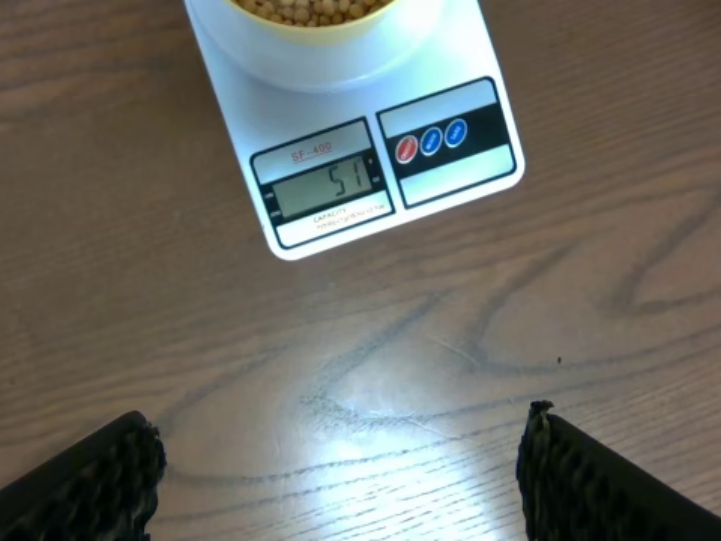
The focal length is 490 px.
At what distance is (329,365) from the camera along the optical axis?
0.291 meters

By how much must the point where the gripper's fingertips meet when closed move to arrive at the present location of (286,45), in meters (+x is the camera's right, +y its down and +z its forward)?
(-0.031, -0.140, 0.134)

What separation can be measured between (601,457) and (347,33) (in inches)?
7.74

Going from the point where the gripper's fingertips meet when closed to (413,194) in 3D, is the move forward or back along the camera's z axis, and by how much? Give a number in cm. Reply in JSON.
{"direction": "forward", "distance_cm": 17.9}

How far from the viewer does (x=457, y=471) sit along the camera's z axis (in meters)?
0.296

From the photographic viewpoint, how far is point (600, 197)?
0.971ft

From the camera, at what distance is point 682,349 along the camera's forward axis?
11.85 inches

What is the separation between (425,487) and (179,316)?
180mm

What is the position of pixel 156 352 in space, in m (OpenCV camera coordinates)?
(-0.121, 0.049, 0.285)

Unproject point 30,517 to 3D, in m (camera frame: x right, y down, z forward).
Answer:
(-0.042, 0.032, 0.060)

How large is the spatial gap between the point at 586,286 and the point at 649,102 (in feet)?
0.380

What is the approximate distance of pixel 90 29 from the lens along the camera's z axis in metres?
0.278

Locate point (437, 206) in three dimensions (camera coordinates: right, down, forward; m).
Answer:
(0.043, -0.036, 0.277)

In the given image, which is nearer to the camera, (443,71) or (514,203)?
(443,71)

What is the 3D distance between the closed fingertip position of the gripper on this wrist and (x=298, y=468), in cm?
21.6

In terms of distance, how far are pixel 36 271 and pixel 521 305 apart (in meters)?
0.290

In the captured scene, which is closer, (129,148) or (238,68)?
(238,68)

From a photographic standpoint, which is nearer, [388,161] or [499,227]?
[388,161]

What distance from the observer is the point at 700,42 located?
296 millimetres

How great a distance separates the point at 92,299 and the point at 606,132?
0.322m

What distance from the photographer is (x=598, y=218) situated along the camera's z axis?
296mm

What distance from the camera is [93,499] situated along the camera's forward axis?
75 millimetres

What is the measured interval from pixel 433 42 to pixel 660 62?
0.142m

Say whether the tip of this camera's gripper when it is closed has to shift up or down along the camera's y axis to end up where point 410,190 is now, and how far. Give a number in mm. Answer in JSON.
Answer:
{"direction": "up", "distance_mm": 79}

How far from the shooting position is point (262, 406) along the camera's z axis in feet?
0.948
